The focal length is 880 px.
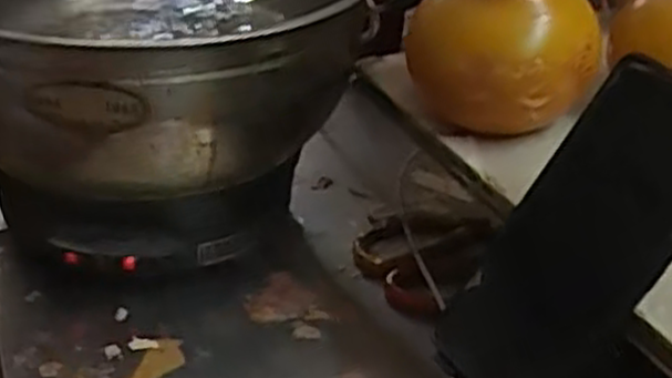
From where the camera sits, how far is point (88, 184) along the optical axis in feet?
1.679

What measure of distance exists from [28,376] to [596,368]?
315 mm

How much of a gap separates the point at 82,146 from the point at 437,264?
0.255 m

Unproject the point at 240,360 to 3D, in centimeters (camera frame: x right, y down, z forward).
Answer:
(-5.8, 10.4, 52.8)

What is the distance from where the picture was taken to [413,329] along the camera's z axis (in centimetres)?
55.6

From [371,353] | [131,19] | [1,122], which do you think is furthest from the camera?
[131,19]

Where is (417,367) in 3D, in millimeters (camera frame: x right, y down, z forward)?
(48, 105, 522)

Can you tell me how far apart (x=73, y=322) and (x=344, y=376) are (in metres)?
0.175

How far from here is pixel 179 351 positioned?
52.8cm

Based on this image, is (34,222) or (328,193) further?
(328,193)

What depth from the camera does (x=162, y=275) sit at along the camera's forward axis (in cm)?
57.4

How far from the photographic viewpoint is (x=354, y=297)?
589 millimetres

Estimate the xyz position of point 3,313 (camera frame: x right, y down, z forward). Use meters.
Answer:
(-0.216, 0.080, 0.556)

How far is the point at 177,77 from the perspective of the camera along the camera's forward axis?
0.455 m

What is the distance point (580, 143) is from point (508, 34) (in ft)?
0.286

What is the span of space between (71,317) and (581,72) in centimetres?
33.6

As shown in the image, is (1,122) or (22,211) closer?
(1,122)

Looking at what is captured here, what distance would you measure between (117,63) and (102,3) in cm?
18.3

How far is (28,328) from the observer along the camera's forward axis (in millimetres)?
535

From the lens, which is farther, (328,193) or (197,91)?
(328,193)

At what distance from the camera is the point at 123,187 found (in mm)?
511

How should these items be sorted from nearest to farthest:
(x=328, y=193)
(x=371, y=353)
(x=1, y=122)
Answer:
(x=1, y=122) < (x=371, y=353) < (x=328, y=193)

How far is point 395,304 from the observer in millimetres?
586
